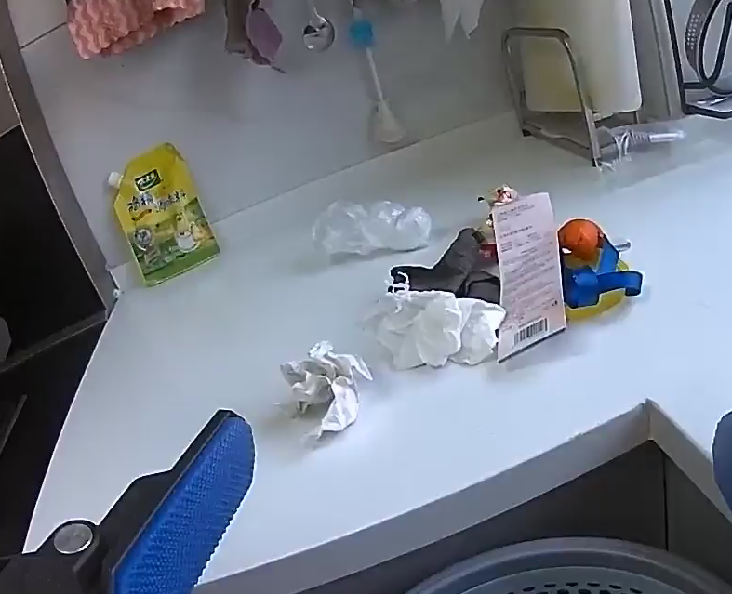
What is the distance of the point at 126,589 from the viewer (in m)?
0.072

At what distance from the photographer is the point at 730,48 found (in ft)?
1.617

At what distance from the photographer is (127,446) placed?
466 millimetres

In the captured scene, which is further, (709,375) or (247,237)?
(247,237)

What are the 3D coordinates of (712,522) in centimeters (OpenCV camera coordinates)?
(20.5, 14.4, 28.5)

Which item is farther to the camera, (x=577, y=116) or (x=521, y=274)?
(x=577, y=116)

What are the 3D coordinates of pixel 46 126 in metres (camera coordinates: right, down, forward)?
(-0.481, -0.235, 0.720)

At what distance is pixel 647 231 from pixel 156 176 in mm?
646

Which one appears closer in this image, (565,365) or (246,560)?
(246,560)

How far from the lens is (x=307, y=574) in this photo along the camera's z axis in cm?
32.0

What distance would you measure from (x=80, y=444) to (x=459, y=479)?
15.01 inches

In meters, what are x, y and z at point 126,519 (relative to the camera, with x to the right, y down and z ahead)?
(-0.040, 0.036, 0.083)

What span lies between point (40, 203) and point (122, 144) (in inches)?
5.80

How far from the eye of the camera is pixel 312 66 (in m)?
0.752

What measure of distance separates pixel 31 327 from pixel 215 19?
51.4 cm

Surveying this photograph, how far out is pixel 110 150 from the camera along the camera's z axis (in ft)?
2.475

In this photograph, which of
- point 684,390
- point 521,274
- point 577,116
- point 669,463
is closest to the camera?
point 684,390

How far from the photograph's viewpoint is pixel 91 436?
502mm

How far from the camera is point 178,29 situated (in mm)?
699

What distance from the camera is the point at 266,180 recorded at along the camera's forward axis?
2.668 ft

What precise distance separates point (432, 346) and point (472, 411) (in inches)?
2.60

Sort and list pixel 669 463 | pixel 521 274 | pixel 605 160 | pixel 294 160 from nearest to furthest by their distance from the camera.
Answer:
pixel 669 463 → pixel 521 274 → pixel 605 160 → pixel 294 160

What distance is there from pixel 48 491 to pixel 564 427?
17.49 inches
